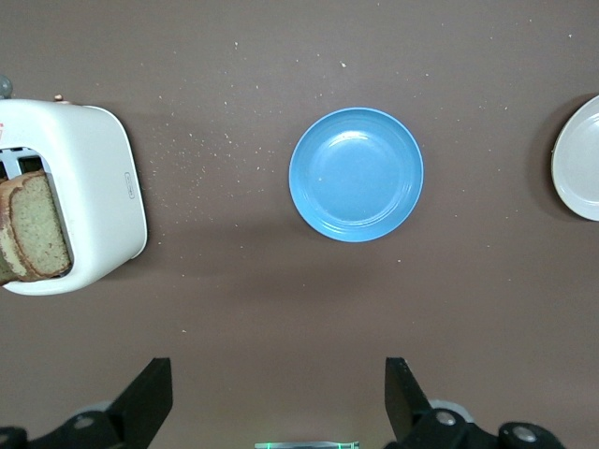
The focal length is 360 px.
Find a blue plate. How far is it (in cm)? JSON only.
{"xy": [357, 168], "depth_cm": 54.8}
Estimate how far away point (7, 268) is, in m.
0.382
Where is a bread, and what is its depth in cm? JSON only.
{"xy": [32, 240], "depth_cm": 35.9}
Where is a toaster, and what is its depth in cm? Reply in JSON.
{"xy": [78, 142], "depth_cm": 40.8}
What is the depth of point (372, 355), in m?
0.631
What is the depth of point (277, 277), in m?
0.595
